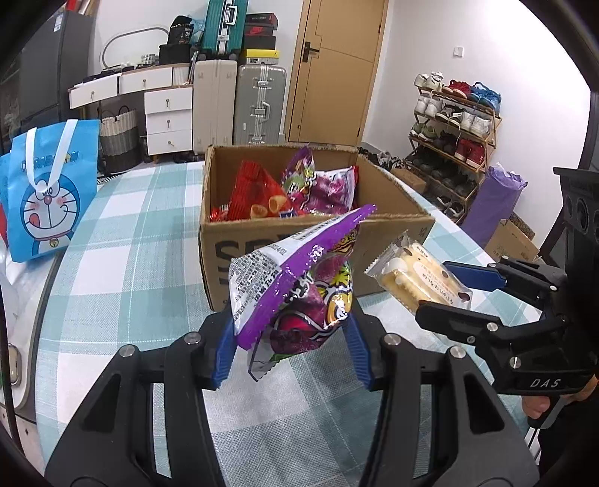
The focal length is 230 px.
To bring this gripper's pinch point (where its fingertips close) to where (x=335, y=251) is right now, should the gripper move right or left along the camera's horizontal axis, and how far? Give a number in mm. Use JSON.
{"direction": "right", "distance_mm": 21}

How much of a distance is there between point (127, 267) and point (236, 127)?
1984 mm

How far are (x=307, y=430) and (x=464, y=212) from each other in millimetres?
2231

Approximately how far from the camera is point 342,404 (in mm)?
188

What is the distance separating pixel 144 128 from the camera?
1.773 m

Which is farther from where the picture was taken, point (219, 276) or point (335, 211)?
point (335, 211)

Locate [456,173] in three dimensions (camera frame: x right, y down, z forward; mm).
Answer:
(1588, -609, 1780)

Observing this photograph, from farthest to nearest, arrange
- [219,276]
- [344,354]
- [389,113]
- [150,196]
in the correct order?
[389,113], [150,196], [344,354], [219,276]

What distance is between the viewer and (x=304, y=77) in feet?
7.439

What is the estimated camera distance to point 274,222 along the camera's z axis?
0.186 metres

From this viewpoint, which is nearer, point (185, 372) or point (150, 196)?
point (185, 372)

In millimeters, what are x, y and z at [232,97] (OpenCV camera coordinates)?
(-540, -1231, 1737)

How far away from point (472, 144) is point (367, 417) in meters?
2.172

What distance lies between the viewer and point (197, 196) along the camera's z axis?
0.458 m

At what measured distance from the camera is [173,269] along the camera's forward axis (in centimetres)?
29.7

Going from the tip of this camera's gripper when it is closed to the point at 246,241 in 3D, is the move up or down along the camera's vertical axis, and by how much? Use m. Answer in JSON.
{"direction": "up", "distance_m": 0.031}

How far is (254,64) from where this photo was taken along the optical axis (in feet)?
5.409

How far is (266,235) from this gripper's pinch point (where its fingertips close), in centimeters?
7.2

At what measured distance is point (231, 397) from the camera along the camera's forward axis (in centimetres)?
18.1

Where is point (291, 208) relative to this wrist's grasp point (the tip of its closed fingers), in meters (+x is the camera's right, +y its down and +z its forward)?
(-0.002, -0.059, 0.071)

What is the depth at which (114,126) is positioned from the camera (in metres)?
1.470

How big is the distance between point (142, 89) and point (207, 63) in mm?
626

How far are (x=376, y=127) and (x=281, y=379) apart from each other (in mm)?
3324

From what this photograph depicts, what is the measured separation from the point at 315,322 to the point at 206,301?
0.218 m

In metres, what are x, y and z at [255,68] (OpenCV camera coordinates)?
(-0.331, -1.475, 1.627)

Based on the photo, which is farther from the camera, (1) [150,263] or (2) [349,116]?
(2) [349,116]

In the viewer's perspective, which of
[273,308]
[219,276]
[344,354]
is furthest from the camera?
[344,354]
